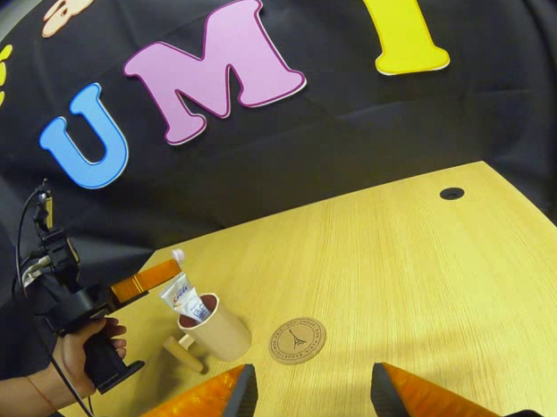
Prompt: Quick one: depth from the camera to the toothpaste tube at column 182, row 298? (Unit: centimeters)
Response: around 33.6 centimeters

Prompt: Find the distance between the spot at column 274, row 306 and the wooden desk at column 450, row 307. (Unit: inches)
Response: around 11.0 inches

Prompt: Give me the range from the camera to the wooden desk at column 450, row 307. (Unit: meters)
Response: around 0.284 meters

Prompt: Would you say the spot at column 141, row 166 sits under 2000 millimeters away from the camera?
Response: yes

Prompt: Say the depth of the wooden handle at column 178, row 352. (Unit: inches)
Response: around 13.3 inches

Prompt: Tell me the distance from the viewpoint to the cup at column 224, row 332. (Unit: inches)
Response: around 13.9 inches

